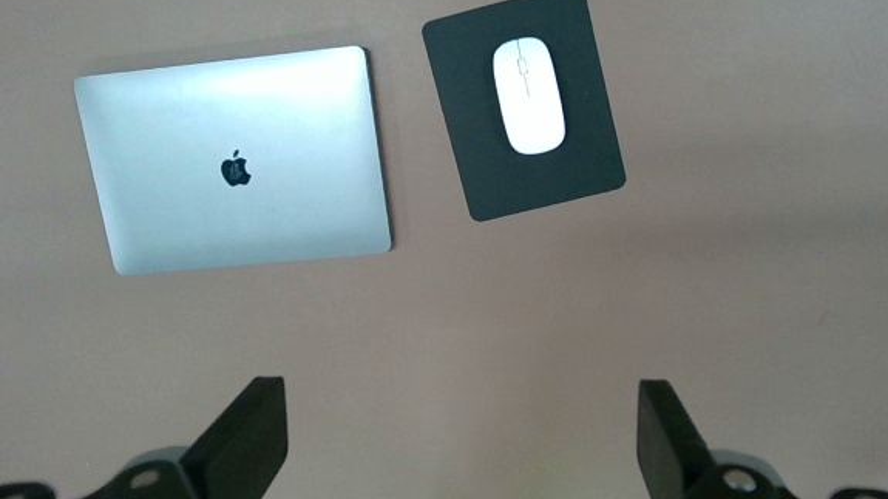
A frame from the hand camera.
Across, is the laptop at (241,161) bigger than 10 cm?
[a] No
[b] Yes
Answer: b
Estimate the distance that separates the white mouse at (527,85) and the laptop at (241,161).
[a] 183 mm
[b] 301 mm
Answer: b
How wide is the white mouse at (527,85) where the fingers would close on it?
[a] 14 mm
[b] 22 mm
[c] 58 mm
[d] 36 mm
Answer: c
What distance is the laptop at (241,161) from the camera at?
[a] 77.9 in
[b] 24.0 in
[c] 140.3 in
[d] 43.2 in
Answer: b
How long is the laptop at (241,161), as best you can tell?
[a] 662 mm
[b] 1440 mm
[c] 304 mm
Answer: c
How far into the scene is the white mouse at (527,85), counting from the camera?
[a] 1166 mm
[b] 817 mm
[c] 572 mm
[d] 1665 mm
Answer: c
